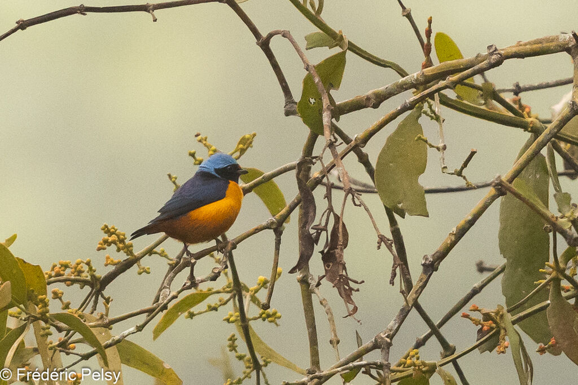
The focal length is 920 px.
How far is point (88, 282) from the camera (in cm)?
79.5
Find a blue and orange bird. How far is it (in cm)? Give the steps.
Location: (201, 203)
Edge pixels: (130, 239), (240, 167)
Size in the image = √((240 - 130)² + (239 - 167)²) = 131 px
Physical size ≈ 13.0 cm
Distance = focal length · physical size / size in the image = 920 · 13.0 / 131 = 91.3 cm
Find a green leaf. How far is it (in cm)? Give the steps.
Location: (526, 247)
Edge pixels: (526, 144), (533, 339)
Size in the image = √((533 - 526)² + (339 - 144)²) = 195 px
Physical size ≈ 15.4 cm
Distance = focal length · physical size / size in the image = 920 · 15.4 / 195 = 72.7 cm
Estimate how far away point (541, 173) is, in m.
0.725
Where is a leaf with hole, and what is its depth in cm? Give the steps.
Location: (403, 168)
Edge pixels: (401, 215), (417, 105)
Size in the image = √((417 - 401)² + (215 - 105)²) = 111 px
Physical size ≈ 8.7 cm
Distance = focal length · physical size / size in the image = 920 · 8.7 / 111 = 72.1 cm
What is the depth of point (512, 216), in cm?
72.1
